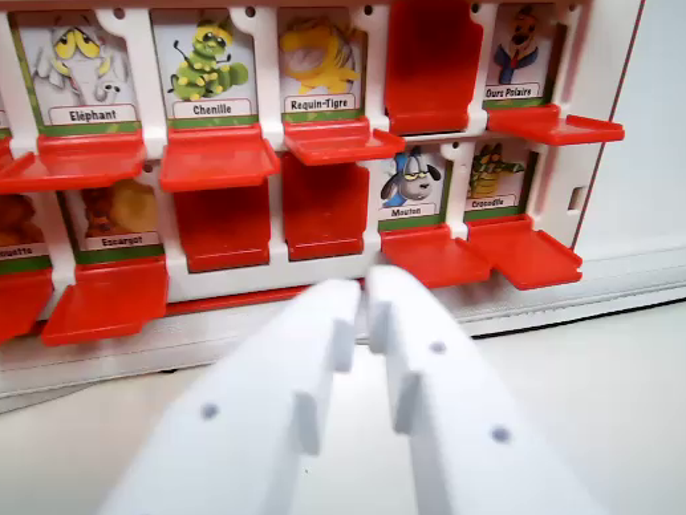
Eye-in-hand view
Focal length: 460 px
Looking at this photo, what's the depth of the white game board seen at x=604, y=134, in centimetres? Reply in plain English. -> The white game board seen at x=604, y=134 sits 13.2 cm from the camera.
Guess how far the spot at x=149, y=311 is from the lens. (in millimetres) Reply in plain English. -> The depth of the spot at x=149, y=311 is 121 mm.
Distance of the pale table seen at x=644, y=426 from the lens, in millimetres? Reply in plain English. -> The pale table seen at x=644, y=426 lies at roughly 197 mm from the camera.
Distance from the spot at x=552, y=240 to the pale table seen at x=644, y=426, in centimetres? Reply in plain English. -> From the pale table seen at x=644, y=426 to the spot at x=552, y=240 it is 9.5 cm.
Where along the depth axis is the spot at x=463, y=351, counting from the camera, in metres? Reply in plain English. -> Measured from the camera, the spot at x=463, y=351 is 0.078 m away.
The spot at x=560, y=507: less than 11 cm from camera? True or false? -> True
